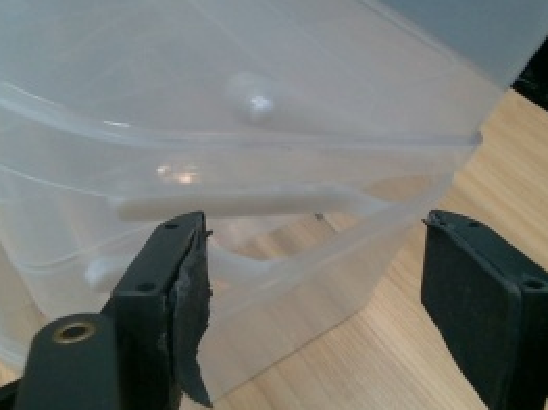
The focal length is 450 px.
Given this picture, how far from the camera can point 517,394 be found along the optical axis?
2.81 inches

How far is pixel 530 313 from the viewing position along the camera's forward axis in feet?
0.225

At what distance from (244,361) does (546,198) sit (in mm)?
264

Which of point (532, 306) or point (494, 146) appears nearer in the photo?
point (532, 306)

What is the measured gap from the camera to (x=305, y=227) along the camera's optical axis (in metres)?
0.288

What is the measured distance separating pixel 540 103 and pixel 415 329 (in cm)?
172.4

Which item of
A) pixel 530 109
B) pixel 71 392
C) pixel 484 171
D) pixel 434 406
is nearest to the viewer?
pixel 71 392

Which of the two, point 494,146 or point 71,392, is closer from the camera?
point 71,392

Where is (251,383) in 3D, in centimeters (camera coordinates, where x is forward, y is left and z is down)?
(21.8, 1.1, 8.7)

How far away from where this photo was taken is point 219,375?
20.3 centimetres

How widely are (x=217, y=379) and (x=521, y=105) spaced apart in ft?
1.243

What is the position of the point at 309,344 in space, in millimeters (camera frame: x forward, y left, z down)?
(235, -19, 73)

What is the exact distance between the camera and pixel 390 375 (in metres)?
0.229

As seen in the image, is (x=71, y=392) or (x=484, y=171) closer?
(x=71, y=392)

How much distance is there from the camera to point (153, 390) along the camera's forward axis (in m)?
0.071

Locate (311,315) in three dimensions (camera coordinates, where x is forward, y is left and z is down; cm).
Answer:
(21.6, -1.8, 5.3)

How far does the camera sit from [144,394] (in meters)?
0.071

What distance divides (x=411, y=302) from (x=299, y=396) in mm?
88

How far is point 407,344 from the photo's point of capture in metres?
0.242

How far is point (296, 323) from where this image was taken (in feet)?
0.700

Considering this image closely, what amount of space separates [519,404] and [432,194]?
0.116 m

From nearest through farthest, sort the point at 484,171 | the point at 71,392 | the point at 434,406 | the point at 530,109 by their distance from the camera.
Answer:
the point at 71,392, the point at 434,406, the point at 484,171, the point at 530,109

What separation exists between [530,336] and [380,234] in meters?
0.099
